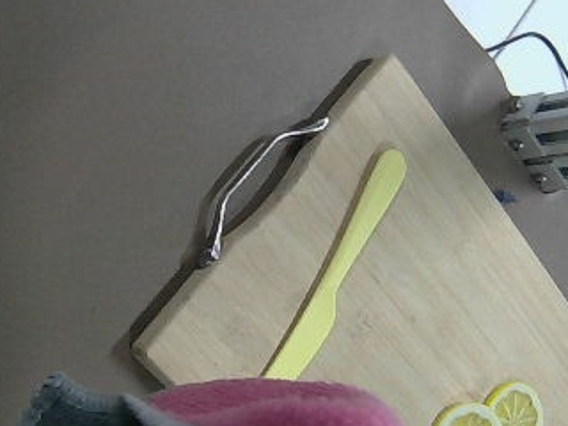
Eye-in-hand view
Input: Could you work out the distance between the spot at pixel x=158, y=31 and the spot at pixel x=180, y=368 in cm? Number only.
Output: 17.5
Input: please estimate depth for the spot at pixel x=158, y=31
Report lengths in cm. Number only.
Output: 43.5
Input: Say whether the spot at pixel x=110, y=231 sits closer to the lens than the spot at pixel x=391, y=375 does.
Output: yep
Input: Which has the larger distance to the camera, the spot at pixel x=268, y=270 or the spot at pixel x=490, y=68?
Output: spot at pixel x=490, y=68
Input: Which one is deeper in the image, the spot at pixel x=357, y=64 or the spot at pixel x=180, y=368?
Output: spot at pixel x=357, y=64
